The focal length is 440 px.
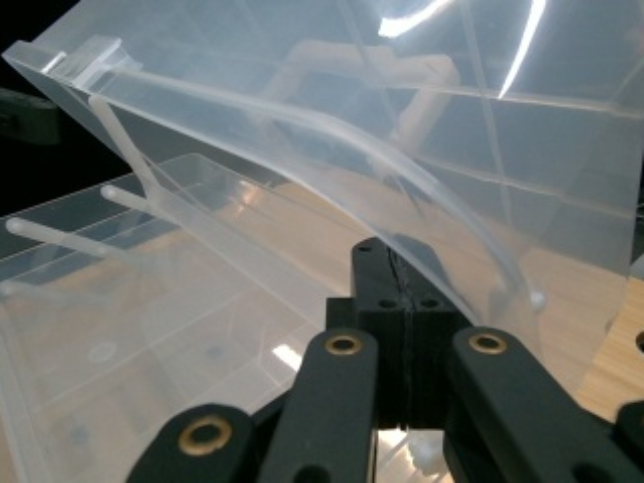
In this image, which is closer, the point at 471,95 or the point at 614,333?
the point at 471,95

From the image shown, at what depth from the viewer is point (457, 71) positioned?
96 millimetres

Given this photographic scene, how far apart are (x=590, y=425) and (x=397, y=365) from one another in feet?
0.115

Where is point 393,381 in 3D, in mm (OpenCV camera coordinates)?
(13, 26, 81)

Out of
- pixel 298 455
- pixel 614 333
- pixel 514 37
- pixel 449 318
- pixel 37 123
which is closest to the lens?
pixel 298 455

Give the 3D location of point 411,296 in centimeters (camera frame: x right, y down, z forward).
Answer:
(1.7, 1.1, 8.3)

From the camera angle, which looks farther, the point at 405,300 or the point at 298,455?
the point at 405,300

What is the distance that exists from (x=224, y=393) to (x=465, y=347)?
9.28 inches

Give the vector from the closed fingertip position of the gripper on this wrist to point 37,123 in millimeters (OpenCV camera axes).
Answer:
(-192, -79, 169)

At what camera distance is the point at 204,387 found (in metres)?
0.281

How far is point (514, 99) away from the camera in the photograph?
4.00 inches

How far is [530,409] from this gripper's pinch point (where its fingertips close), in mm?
60

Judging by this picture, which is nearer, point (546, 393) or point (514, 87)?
point (546, 393)

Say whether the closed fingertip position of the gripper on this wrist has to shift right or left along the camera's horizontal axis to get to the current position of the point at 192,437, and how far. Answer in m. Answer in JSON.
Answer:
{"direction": "left", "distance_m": 0.033}

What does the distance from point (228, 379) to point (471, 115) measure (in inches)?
9.34

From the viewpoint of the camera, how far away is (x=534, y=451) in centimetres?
4.8

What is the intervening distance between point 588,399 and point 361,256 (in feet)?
1.040

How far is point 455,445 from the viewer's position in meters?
0.071

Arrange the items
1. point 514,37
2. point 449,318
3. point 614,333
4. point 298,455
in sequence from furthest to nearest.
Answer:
point 614,333
point 514,37
point 449,318
point 298,455

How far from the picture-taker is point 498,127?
9.9 cm

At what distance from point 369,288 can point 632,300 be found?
1.432ft

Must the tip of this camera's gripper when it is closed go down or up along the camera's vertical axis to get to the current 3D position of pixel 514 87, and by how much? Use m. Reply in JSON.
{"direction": "up", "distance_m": 0.043}

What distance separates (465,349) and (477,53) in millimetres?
68

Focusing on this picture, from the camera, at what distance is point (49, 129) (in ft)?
0.928

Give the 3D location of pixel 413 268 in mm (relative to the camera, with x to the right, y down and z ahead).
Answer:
(20, 6, 95)

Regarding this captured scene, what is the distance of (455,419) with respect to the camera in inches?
2.81

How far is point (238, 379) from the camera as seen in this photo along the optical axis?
27.9 cm
